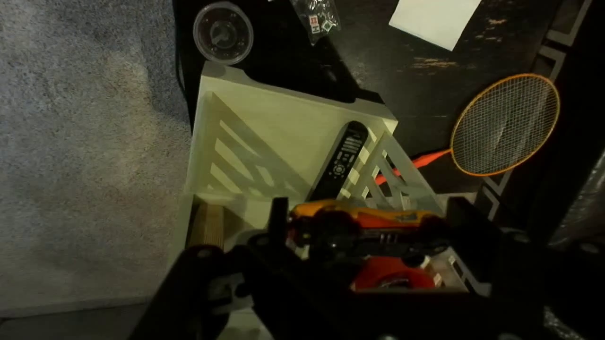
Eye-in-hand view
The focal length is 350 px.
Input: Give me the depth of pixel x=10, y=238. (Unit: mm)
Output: 1375 mm
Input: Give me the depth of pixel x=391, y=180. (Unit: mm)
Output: 697 mm
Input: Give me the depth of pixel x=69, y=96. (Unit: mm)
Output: 1115 mm
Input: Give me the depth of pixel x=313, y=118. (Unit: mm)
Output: 711 mm
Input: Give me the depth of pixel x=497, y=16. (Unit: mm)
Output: 728 mm
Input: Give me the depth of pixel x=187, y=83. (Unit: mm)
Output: 713 mm
